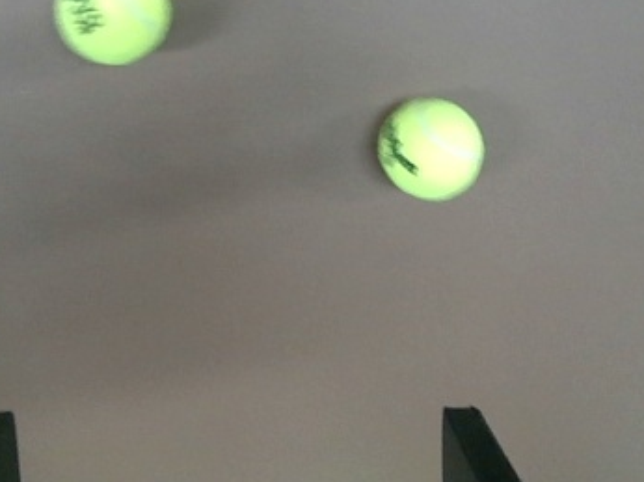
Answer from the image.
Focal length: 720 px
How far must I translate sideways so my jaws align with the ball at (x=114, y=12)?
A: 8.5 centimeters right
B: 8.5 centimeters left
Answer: B
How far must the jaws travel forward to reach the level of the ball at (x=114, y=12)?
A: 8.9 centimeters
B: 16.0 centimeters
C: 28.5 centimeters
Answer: C
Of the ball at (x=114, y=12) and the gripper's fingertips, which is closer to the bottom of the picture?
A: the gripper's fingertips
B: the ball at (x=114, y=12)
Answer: A
